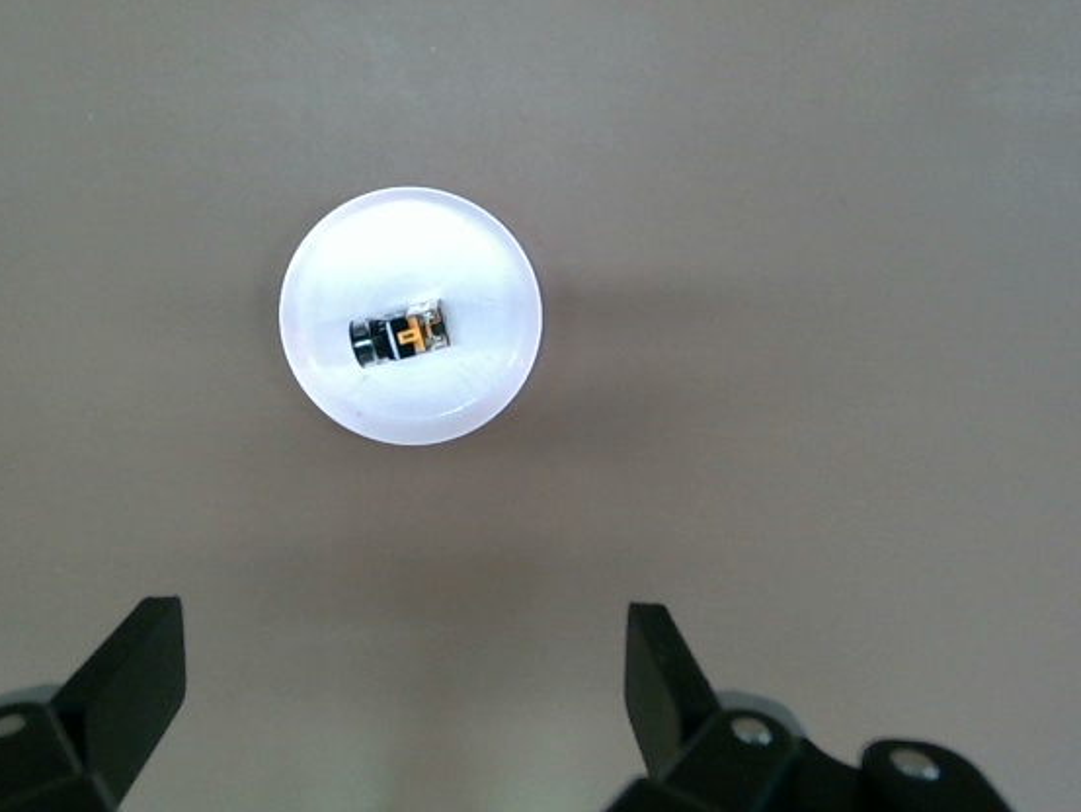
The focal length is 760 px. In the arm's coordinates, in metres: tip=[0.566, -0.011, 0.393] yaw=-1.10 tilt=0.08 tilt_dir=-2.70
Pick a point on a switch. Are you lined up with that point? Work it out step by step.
Switch: at (400, 338)
Where the gripper would land: (441, 330)
Gap right in the picture: about -0.028 m
Gap up in the picture: about -0.005 m
Picture right, in the arm's axes = (cos(yaw), sin(yaw)) = (cos(-1.10), sin(-1.10)) = (0.454, -0.891)
Picture up, in the arm's axes = (-sin(yaw), cos(yaw)) = (0.891, 0.454)
Move = gap right * picture right + gap up * picture up = -0.028 * (0.454, -0.891) + (-0.005) * (0.891, 0.454) = (-0.017, 0.023) m
Target = tip + move = (0.566, -0.011) + (-0.017, 0.023) = (0.549, 0.012) m
Length of the move = sqrt((-0.017)^2 + 0.023^2) = 0.029 m
Lined up (within 0.02 m)? 0.029 >= 0.02, so no
